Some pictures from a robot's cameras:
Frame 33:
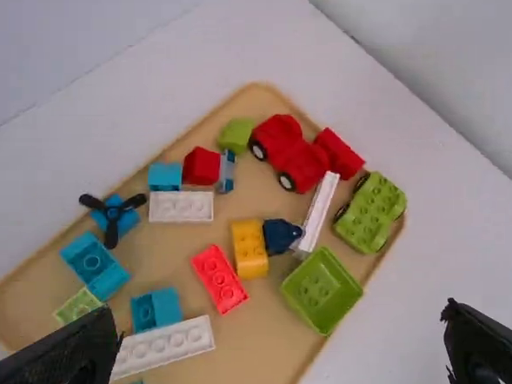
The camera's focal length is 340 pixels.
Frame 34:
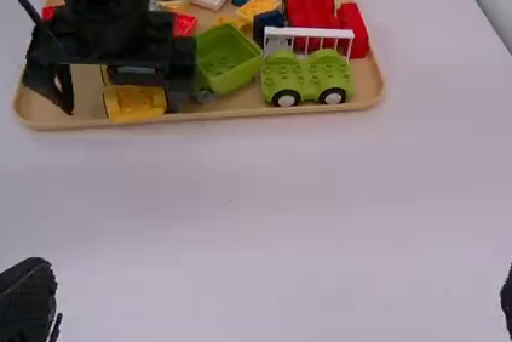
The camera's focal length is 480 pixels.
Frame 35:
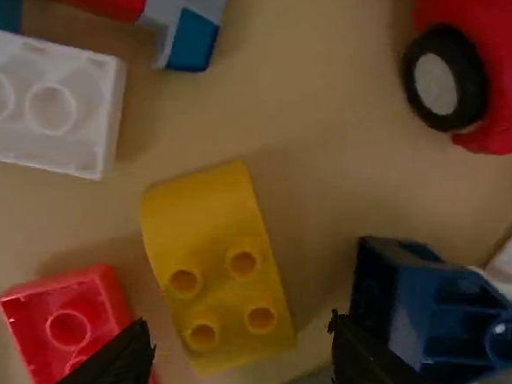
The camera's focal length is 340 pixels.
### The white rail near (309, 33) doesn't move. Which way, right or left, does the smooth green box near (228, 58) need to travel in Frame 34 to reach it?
right

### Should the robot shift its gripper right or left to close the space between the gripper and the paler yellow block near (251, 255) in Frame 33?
left

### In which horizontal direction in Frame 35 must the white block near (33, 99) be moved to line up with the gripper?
right

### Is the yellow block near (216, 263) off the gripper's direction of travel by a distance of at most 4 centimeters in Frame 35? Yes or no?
yes

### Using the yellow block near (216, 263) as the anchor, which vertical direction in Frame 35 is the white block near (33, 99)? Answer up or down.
up

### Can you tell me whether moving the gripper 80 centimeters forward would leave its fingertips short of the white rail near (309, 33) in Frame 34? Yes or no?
no

